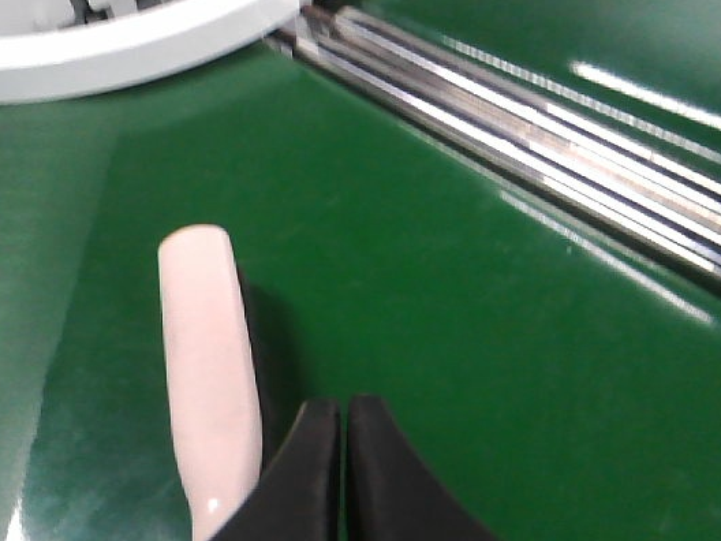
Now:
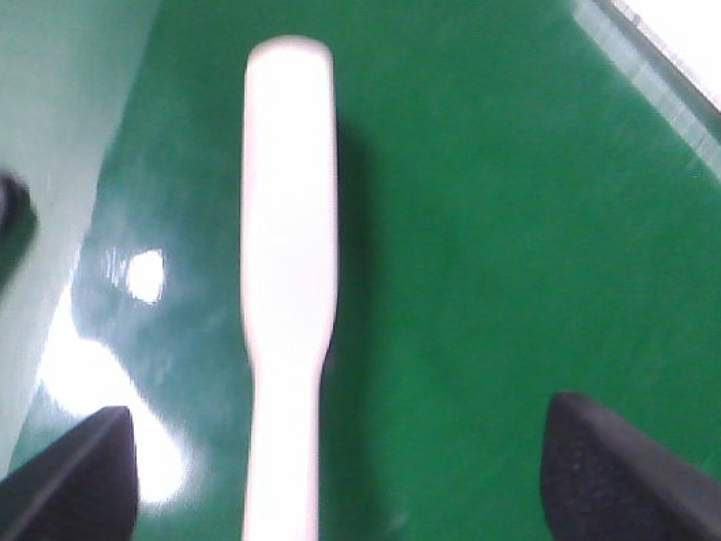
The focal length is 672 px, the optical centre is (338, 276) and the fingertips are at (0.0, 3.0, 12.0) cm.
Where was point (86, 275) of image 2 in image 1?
[37, 481]
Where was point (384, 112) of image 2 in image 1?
[294, 272]
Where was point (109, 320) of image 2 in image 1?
[62, 519]
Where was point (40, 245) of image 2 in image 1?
out of view
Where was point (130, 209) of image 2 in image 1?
[74, 412]
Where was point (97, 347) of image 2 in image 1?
out of view
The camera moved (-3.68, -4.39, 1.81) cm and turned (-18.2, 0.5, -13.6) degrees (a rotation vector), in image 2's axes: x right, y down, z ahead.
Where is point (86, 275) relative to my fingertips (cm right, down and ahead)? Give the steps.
Match in image 1: (37, 481)
Lens distortion: small
Corrected for the turn = (37, 481) rotated by (18.2, -0.5, 13.6) degrees = (24, 189)
Parallax in y = 189 − 275 = -86 px
Pixels from centre = 189 − 276 = -87 px
Depth = (focal length × move down − pixels from centre × move ahead) / parallax = (672 × (-4.39) − (-87) × 1.81) / (-86) = (-2950.08 − (-157.47)) / (-86) = -2792.61 / (-86) = 32.5 cm
Right of the camera = (x − centre x) × depth / focal length = (86 − 338) × 32.5 / 672 = -12.2 cm
Down from the camera = (y − centre y) × depth / focal length = (275 − 276) × 32.5 / 672 = 0.0 cm
From the fingertips = (right, down, depth) − fingertips = (-12.2, 0.0, 32.5) − (0.0, 3.0, 12.0) = (-12.2, -3.0, 20.5) cm
Would closing now pinch that exact spot? no
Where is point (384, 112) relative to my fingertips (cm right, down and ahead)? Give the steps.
Match in image 1: (294, 272)
Lens distortion: small
Corrected for the turn = (294, 272) rotated by (18.2, -0.5, 13.6) degrees = (314, 41)
Parallax in y = 41 − 112 = -71 px
Pixels from centre = 41 − 276 = -235 px
Depth = (focal length × move down − pixels from centre × move ahead) / parallax = (672 × (-4.39) − (-235) × 1.81) / (-71) = (-2950.08 − (-425.35)) / (-71) = -2524.73 / (-71) = 35.6 cm
Right of the camera = (x − centre x) × depth / focal length = (384 − 338) × 35.6 / 672 = 2.4 cm
Down from the camera = (y − centre y) × depth / focal length = (112 − 276) × 35.6 / 672 = -8.7 cm
From the fingertips = (right, down, depth) − fingertips = (2.4, -8.7, 35.6) − (0.0, 3.0, 12.0) = (2.4, -11.7, 23.6) cm
Would closing now pinch that exact spot? no
